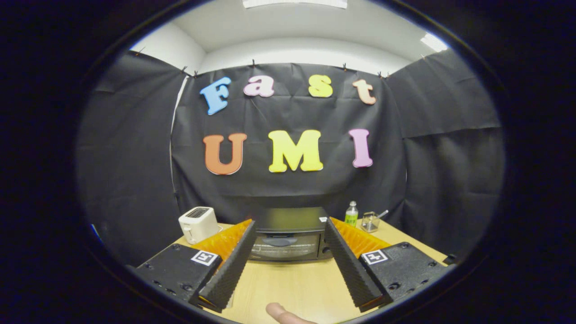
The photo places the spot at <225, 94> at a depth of 901 mm.
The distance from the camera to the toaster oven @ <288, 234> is 392 mm.
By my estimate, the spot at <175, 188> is 790 mm from the camera.
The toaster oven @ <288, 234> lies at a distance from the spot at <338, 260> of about 345 mm.
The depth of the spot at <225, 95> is 901 mm.
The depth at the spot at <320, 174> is 913 mm.
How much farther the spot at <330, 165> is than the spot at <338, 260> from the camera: 832 mm.
